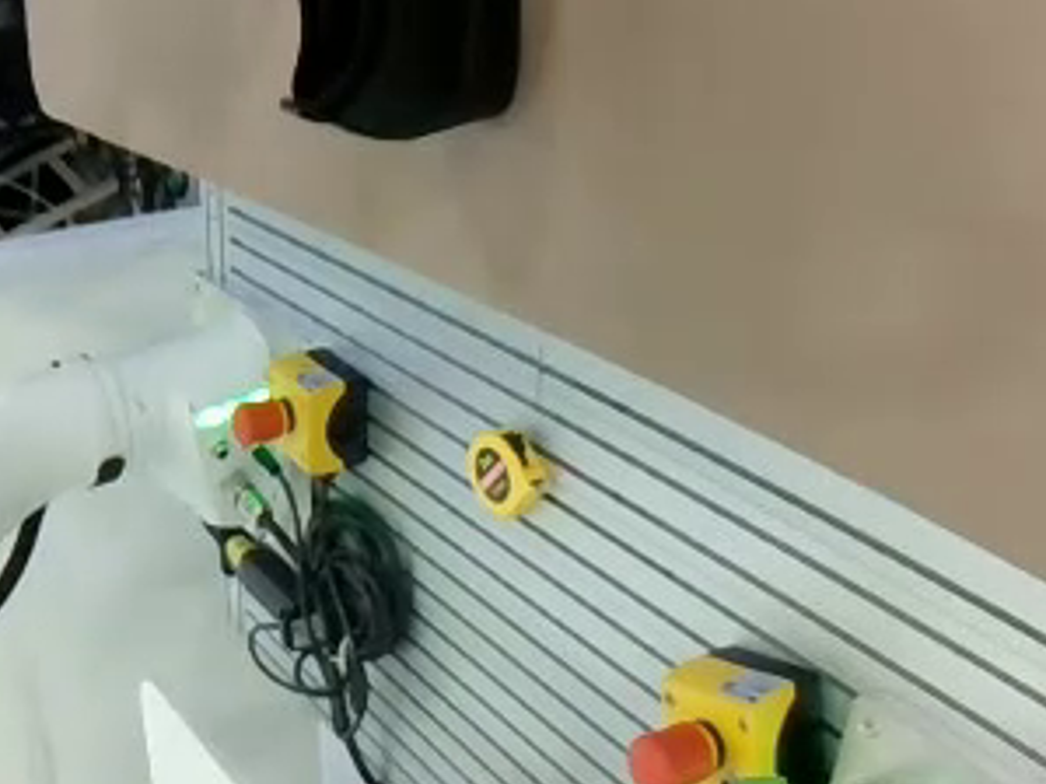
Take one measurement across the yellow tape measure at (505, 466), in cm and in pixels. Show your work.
Actual size ≈ 6.0 cm
Edge pixels: (488, 432), (527, 510)
Size in the image = sqrt((527 - 488)^2 + (510 - 432)^2) = 87 px
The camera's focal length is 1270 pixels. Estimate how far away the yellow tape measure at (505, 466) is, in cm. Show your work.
Depth = focal length * actual size / size in the image = 1270 * 6.0 / 87 = 87.6 cm
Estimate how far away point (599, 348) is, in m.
0.56
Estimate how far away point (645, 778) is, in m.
0.66
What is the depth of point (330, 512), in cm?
110.4
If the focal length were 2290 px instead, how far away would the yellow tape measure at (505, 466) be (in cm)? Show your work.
Depth = focal length * actual size / size in the image = 2290 * 6.0 / 87 = 157.9 cm
